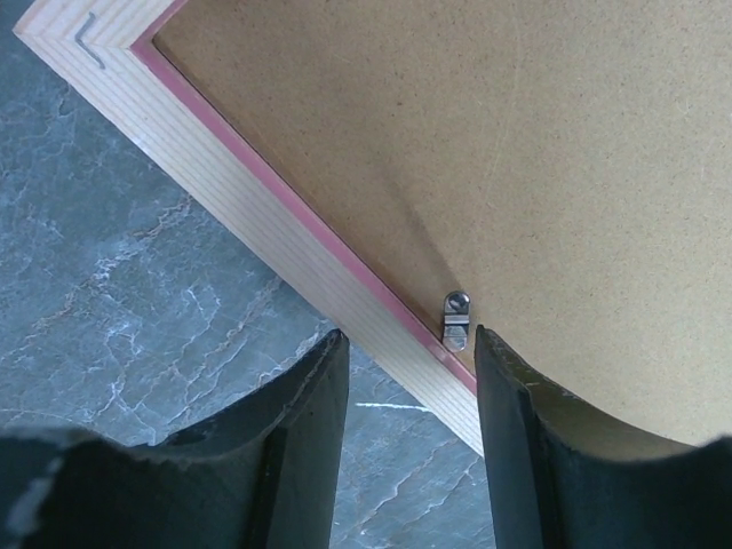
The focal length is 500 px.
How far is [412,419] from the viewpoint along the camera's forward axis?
0.626ft

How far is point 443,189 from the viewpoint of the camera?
128mm

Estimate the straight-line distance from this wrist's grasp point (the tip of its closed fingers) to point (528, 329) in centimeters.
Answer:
3.8

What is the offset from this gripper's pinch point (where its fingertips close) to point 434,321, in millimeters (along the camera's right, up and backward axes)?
(7, 4, -3)

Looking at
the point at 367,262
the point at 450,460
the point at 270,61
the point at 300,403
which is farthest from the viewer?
the point at 450,460

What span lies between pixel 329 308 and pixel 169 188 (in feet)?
0.179

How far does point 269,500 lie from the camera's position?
6.7 cm

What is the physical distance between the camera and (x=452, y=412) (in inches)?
6.73

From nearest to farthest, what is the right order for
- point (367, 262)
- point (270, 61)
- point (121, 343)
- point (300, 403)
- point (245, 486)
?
point (245, 486), point (300, 403), point (270, 61), point (367, 262), point (121, 343)

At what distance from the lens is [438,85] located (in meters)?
0.114

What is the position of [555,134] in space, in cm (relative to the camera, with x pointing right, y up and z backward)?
(4.7, 3.5, -11.8)

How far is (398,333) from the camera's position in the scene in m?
0.150

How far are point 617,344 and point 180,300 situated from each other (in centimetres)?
14.1

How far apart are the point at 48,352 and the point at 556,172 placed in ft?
0.558

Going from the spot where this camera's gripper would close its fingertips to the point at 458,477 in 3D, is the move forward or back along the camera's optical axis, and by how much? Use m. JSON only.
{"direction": "forward", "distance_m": 0.062}

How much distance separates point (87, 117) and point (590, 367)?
0.165 m

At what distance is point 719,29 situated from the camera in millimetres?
104

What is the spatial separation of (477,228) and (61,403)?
160mm

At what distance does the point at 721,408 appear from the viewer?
0.560ft

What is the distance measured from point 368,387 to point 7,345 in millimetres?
119

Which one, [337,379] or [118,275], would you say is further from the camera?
[118,275]

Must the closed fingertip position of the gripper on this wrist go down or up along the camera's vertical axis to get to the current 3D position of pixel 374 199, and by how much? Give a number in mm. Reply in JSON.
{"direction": "up", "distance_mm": 39}

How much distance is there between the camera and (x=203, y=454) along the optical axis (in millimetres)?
61

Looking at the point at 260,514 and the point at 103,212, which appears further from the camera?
the point at 103,212

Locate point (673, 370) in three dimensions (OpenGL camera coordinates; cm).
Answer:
(10.6, -3.3, -16.0)

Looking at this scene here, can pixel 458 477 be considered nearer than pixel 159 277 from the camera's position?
No

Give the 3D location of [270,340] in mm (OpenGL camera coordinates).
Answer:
(-31, -22, -170)
